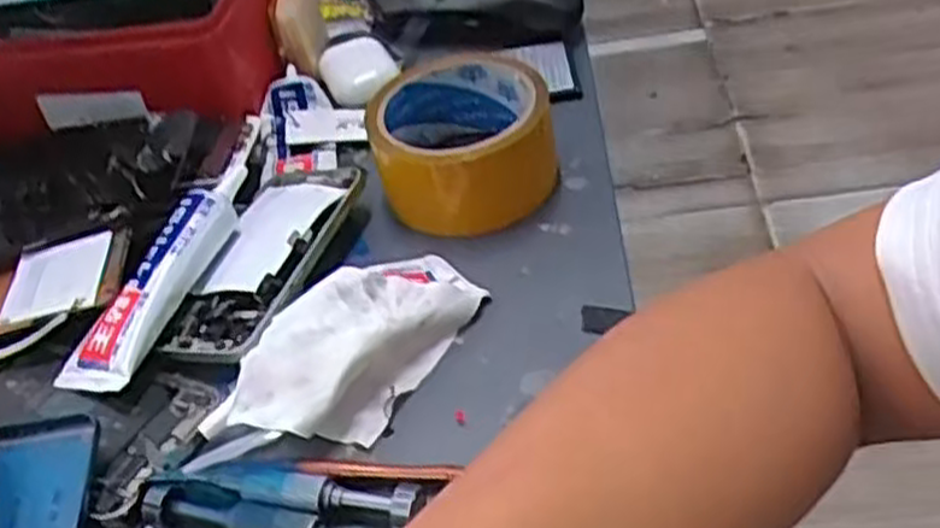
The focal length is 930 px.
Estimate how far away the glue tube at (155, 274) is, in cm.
47.7
